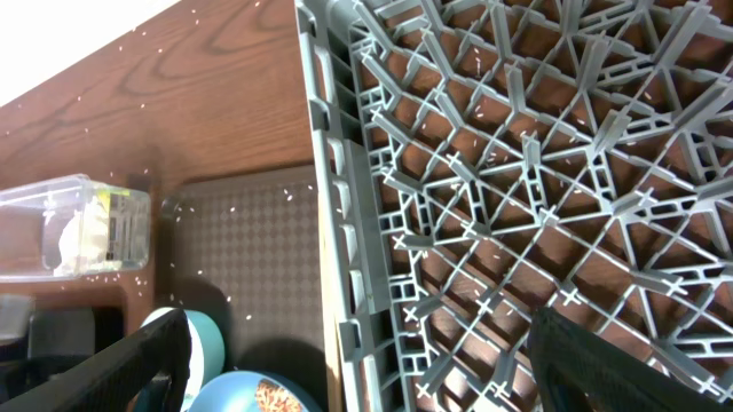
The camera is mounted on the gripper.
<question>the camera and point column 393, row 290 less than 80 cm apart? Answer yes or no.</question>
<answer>Yes</answer>
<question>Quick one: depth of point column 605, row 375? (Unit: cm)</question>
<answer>7.2 cm</answer>
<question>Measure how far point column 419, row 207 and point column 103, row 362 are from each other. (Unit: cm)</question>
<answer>30.4 cm</answer>
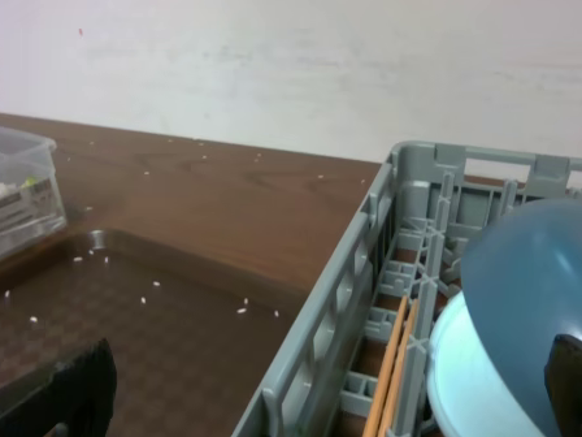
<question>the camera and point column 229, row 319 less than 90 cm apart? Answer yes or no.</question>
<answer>Yes</answer>
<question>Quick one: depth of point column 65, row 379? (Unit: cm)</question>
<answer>7.9 cm</answer>
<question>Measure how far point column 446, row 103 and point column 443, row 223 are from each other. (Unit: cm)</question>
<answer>22.6 cm</answer>
